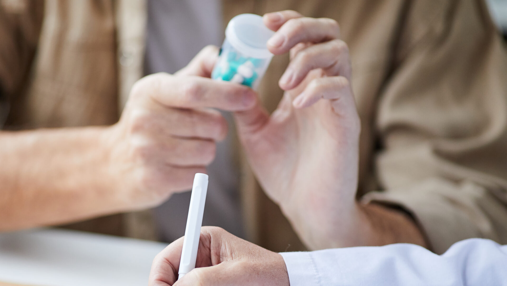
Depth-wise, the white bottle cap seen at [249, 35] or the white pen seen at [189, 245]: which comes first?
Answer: The white pen is the nearer one.
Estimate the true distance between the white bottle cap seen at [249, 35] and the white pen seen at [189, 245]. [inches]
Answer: 8.9 inches or so.
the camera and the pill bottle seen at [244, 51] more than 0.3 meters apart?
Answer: Yep.
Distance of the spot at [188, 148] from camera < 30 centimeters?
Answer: Nope.
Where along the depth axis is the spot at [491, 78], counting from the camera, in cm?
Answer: It's roughly 95.7 centimeters from the lens.
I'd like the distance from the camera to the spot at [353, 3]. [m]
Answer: Its depth is about 0.994 meters.
